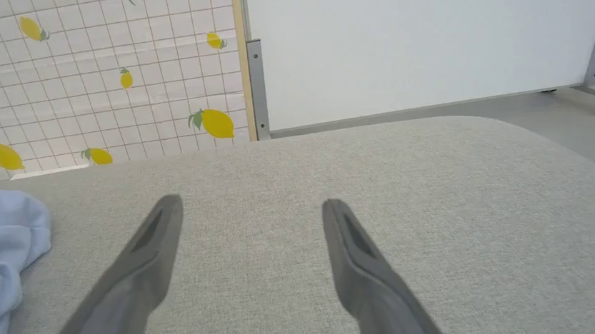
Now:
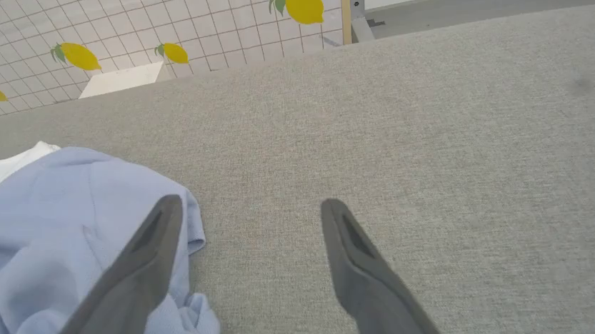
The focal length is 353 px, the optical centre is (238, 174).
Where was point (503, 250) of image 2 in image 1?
[326, 270]
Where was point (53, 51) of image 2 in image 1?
out of view
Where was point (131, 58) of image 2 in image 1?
[56, 159]
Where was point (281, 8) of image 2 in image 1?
[198, 124]
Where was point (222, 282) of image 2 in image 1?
hidden
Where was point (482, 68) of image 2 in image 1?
[325, 158]
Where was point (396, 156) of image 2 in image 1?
[259, 214]
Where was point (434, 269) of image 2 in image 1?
[277, 286]
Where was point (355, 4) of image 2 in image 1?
[261, 126]
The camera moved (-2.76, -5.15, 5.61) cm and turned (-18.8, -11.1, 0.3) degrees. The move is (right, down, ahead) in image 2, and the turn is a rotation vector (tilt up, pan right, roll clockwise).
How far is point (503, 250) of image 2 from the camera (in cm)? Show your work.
In image 1: (326, 270)
Lens distortion: small
Corrected for the turn = (326, 270) rotated by (18.8, 11.1, -0.3) degrees = (400, 153)
Shift in x = 400 − 503 = -103 px
Pixels from centre = 400 − 238 = 162 px
Depth = (focal length × move right − pixels from centre × move ahead) ÷ shift = (353 × (-2.76) − 162 × 5.61) ÷ (-103) = (-974.28 − 908.82) ÷ (-103) = -1883.1 ÷ (-103) = 18.3 cm
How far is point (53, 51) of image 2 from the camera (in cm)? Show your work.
In image 1: out of view, so can't triangulate
Estimated depth ≈ 86.2 cm
